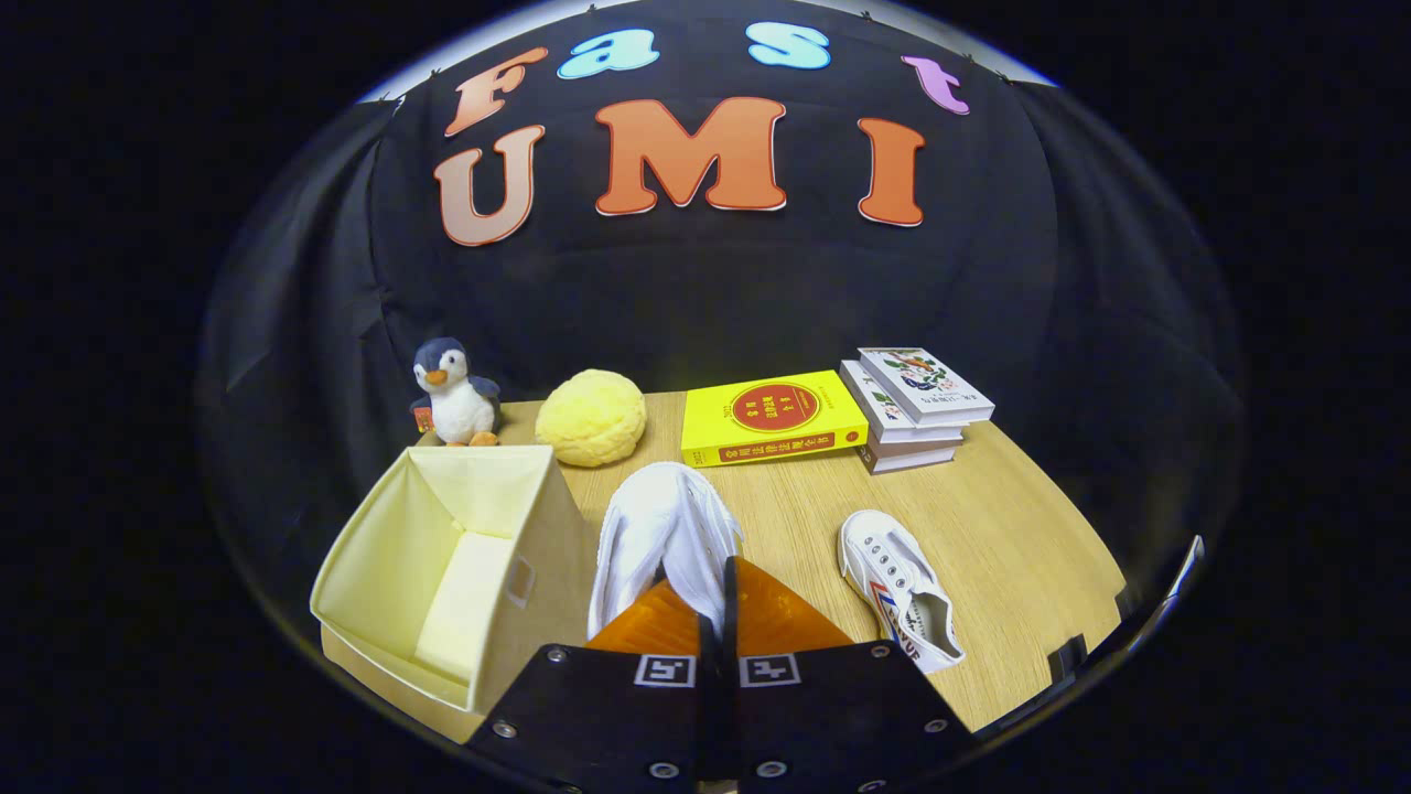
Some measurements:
How far is the thick yellow book at (x=776, y=417) from me, looking through this camera? I need it in mm. Looks like 511 mm.
Longest visible extent of the thick yellow book at (x=776, y=417)? I need it in mm. Roughly 260 mm.
